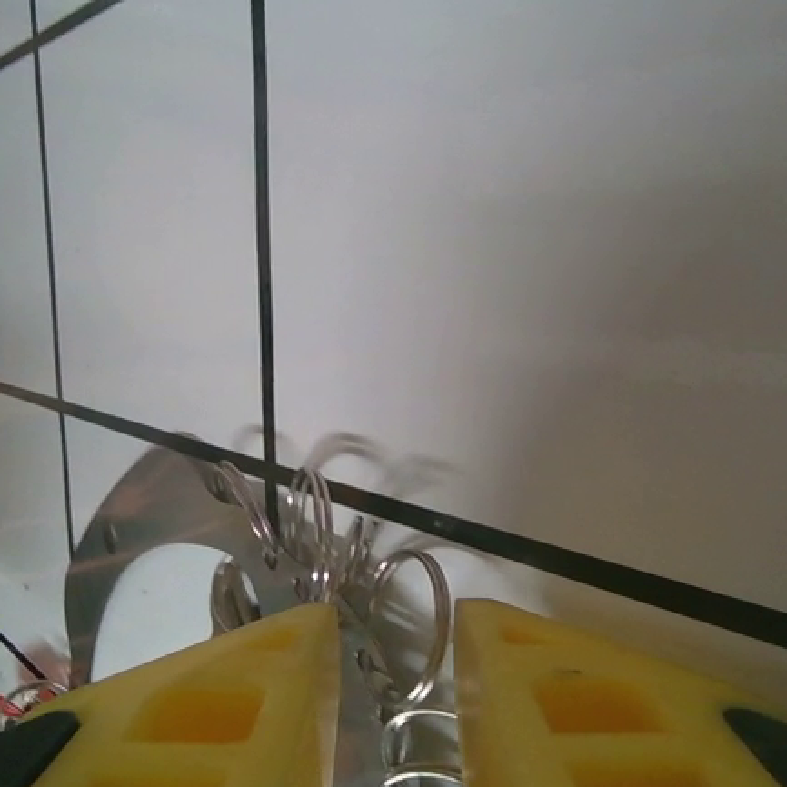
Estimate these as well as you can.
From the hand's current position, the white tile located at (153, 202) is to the left.
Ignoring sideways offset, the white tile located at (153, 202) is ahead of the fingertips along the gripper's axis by 90 millimetres.
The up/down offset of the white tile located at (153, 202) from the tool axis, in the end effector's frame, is 36 millimetres up.
